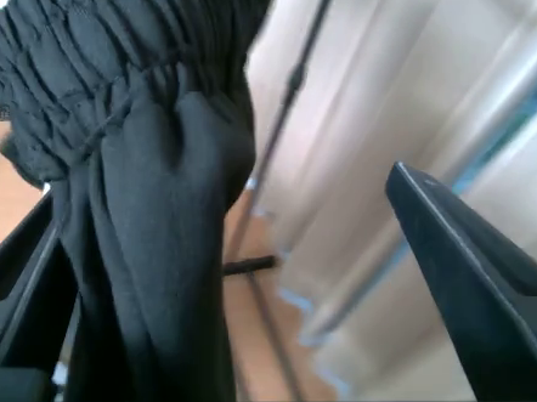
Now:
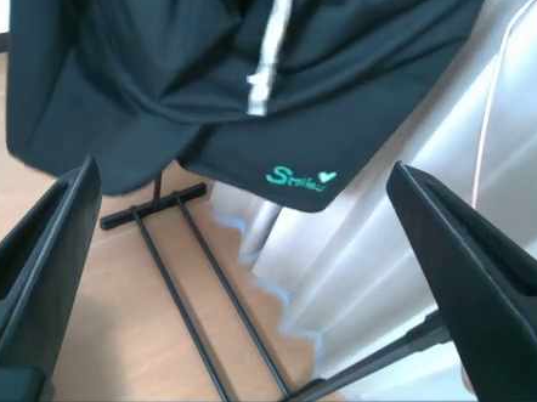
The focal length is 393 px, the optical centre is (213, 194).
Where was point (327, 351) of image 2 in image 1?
out of view
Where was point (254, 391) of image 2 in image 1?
out of view
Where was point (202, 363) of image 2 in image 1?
out of view
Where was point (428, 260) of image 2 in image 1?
on the gripper
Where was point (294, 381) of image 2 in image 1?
out of view
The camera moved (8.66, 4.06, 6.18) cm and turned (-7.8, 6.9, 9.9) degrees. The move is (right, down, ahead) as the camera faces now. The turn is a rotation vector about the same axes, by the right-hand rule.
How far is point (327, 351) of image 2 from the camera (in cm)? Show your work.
Same point in image 1: out of view, so can't triangulate
Estimated depth ≈ 114.9 cm
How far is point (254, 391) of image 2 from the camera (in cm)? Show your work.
Same point in image 1: out of view, so can't triangulate
Estimated depth ≈ 110.1 cm
